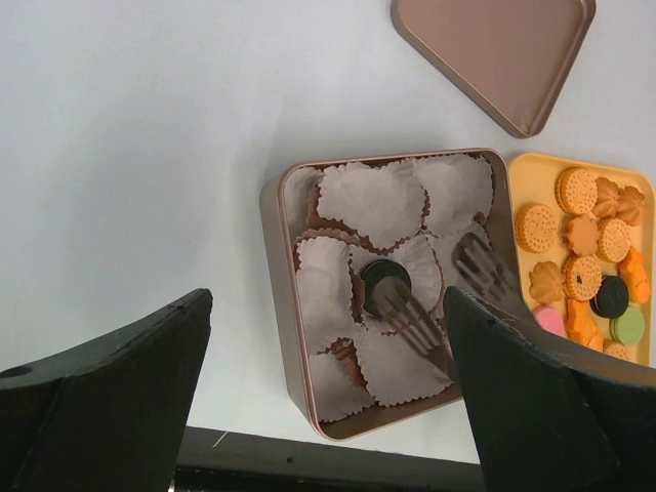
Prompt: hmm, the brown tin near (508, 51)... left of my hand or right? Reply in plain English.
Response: From the hand's current position, the brown tin near (508, 51) is to the right.

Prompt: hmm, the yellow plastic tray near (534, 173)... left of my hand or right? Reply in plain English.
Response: From the hand's current position, the yellow plastic tray is to the right.

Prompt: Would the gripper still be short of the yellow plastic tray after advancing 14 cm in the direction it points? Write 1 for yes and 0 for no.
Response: 1

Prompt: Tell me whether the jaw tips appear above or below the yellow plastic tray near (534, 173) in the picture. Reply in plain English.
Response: The jaw tips appear below the yellow plastic tray near (534, 173) in the picture.

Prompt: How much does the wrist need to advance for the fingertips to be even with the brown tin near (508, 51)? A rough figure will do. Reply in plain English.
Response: Measured along the approach axis, the fingertips are short of the brown tin near (508, 51) by 30 cm.

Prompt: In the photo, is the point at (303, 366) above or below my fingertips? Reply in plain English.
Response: In the photo, the point at (303, 366) is below the fingertips.

